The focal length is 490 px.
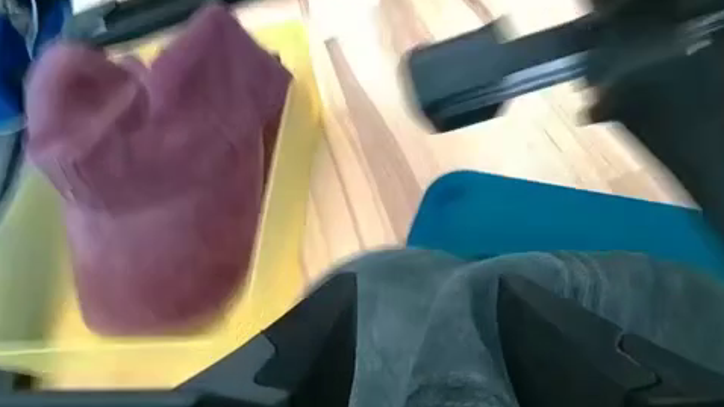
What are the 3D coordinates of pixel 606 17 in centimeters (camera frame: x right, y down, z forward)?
(7.3, -5.6, 14.4)

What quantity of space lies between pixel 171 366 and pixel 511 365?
231mm

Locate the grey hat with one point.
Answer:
[427, 344]

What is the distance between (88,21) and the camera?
576 mm

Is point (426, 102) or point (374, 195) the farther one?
point (374, 195)

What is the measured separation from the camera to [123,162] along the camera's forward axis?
0.284 metres

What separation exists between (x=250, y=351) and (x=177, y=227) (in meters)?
0.246

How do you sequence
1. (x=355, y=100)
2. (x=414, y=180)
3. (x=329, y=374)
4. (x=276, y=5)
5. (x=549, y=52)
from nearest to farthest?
1. (x=329, y=374)
2. (x=549, y=52)
3. (x=414, y=180)
4. (x=355, y=100)
5. (x=276, y=5)

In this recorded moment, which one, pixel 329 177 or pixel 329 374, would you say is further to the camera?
pixel 329 177

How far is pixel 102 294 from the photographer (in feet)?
0.985

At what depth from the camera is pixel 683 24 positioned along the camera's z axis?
0.135 m

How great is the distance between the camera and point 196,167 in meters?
0.300

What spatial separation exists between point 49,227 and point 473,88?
1.057 ft

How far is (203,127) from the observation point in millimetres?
301

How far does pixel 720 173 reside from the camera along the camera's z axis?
5.58 inches

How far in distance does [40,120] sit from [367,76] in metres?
0.241

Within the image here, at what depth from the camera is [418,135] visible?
14.53 inches

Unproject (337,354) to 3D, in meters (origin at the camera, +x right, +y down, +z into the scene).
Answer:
(-0.004, 0.025, 0.081)

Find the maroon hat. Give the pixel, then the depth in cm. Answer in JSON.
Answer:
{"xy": [156, 179], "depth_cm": 29.2}
